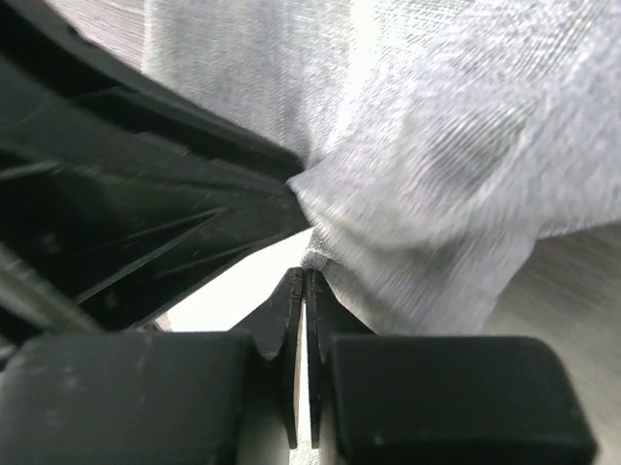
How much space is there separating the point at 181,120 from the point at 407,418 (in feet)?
0.345

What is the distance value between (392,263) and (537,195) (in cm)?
4.4

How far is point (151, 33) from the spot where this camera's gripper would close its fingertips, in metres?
0.118

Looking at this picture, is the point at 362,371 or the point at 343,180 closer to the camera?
the point at 362,371

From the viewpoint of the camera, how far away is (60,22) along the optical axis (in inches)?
3.76

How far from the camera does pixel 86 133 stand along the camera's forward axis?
3.05 inches

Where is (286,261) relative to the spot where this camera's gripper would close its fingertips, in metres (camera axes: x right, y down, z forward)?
(-0.008, -0.005, 0.018)

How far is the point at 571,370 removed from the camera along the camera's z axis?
0.104m

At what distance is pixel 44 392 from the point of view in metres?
0.031

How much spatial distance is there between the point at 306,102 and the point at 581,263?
9.5 centimetres

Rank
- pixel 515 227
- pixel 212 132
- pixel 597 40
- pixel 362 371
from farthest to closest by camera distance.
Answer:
1. pixel 212 132
2. pixel 515 227
3. pixel 597 40
4. pixel 362 371

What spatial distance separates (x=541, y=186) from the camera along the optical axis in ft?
0.288

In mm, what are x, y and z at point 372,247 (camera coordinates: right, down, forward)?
(19, 5, 118)

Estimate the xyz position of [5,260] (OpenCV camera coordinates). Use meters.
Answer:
(-0.063, 0.006, 0.077)

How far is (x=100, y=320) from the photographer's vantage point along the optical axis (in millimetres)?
106

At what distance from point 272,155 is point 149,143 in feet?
0.159

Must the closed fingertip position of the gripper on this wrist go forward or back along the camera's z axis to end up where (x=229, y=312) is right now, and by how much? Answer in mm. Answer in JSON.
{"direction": "forward", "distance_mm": 61}

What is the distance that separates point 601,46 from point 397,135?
48 millimetres

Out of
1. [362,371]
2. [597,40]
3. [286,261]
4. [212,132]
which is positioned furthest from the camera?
[286,261]

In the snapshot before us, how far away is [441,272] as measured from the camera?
109 millimetres

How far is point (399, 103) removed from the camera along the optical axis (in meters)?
0.109

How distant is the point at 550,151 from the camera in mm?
84

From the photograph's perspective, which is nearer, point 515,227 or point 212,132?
point 515,227

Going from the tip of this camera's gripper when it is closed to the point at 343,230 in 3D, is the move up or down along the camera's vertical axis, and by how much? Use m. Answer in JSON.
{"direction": "up", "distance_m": 0.019}

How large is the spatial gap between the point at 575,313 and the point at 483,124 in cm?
5.6

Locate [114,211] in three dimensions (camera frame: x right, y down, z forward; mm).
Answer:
(-50, -5, 96)
